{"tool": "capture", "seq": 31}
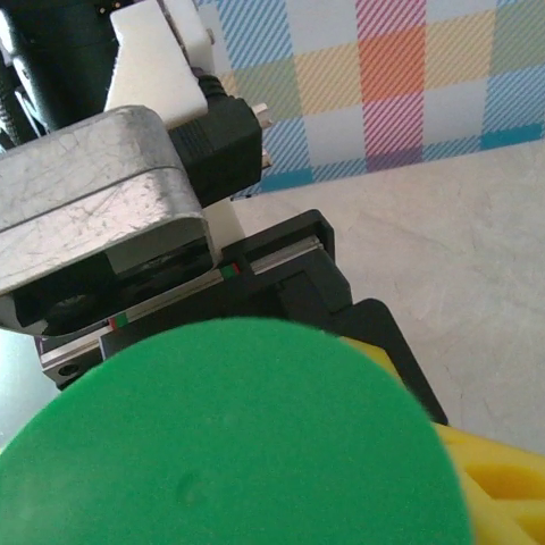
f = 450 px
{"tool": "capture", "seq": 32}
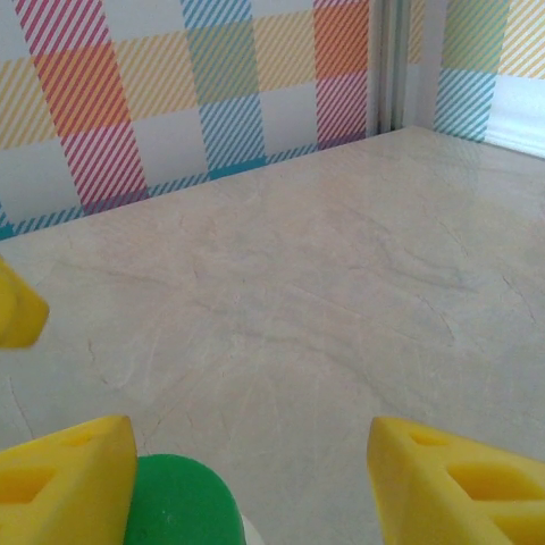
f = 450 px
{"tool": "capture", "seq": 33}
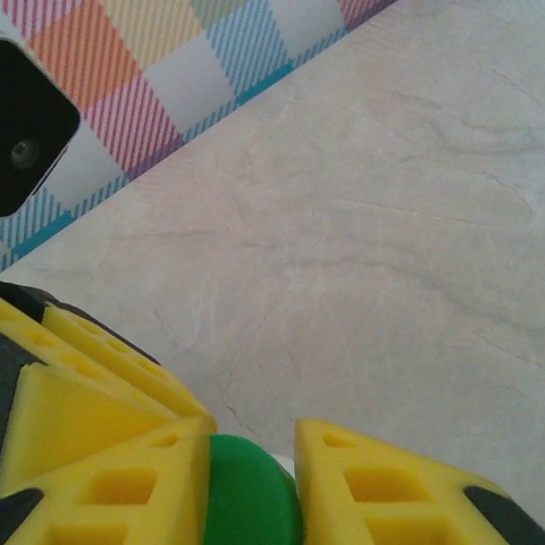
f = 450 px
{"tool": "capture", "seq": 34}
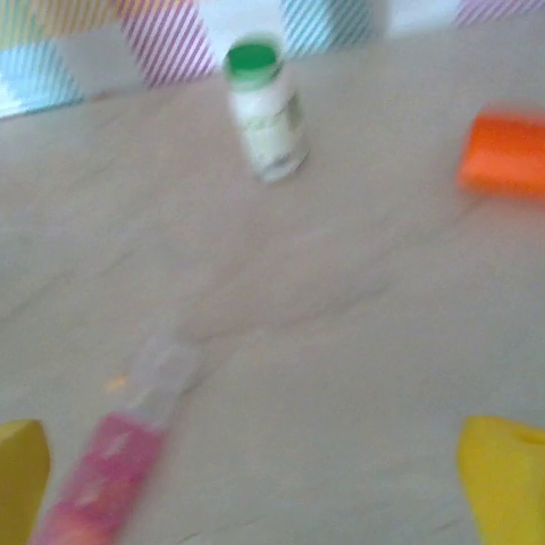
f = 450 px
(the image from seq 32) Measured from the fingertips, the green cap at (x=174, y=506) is 2 centimetres away.
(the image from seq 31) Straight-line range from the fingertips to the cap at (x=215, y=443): 5 centimetres.
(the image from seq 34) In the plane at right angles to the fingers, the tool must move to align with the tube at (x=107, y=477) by 8 centimetres to the left and 15 centimetres down.
